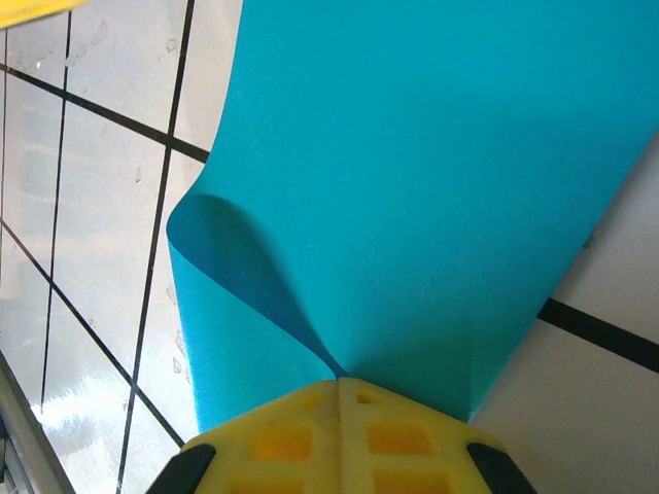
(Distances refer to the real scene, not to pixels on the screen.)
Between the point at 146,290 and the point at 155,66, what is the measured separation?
0.081m

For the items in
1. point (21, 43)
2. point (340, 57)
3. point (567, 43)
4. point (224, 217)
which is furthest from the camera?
point (21, 43)

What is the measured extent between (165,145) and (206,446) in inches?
4.25

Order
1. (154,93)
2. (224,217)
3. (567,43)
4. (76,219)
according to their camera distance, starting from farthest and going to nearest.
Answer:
(76,219) → (154,93) → (224,217) → (567,43)

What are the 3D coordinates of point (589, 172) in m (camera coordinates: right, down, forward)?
(0.039, -0.012, 0.060)

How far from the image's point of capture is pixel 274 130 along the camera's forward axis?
0.102m

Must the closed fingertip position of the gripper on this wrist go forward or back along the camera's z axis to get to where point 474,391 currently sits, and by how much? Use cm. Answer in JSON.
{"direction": "back", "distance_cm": 1.9}

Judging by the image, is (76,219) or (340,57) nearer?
(340,57)

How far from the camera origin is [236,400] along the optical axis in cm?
11.5

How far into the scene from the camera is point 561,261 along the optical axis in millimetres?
64

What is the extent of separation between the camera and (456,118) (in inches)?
2.83

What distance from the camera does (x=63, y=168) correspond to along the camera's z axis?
0.201 meters

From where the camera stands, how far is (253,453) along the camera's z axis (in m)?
0.066

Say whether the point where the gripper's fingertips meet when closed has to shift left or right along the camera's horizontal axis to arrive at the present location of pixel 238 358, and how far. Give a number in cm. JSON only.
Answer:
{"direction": "left", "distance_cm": 2.7}

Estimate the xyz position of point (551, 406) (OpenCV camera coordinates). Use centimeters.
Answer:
(3.8, 2.6, 6.8)

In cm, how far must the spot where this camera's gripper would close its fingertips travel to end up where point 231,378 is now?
3.7

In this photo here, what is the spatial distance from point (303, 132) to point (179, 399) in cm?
10.5

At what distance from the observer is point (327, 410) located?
0.075 metres

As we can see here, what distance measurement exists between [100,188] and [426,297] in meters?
0.156

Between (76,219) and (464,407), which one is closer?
(464,407)

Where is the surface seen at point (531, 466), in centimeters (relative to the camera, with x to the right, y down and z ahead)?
(3.6, 3.8, 7.1)

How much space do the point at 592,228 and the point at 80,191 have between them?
0.203 metres

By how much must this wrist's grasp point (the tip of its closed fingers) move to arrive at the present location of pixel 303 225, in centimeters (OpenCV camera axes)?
(-0.8, -4.0, 0.4)

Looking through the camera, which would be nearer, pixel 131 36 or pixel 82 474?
pixel 131 36

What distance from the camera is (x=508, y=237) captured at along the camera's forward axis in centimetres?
6.8

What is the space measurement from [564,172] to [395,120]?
3.2cm

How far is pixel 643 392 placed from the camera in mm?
60
